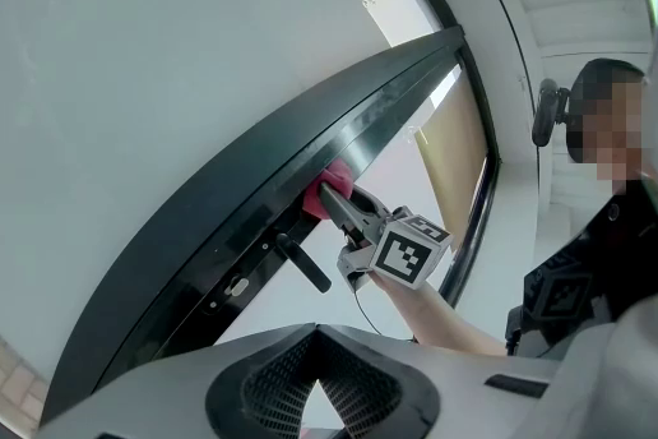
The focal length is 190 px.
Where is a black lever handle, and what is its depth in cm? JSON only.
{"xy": [300, 260], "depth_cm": 27.3}
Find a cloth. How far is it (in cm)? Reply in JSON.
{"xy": [341, 172], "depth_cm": 30.7}
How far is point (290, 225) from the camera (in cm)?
31.2
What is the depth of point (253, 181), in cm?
23.4
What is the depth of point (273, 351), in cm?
6.6
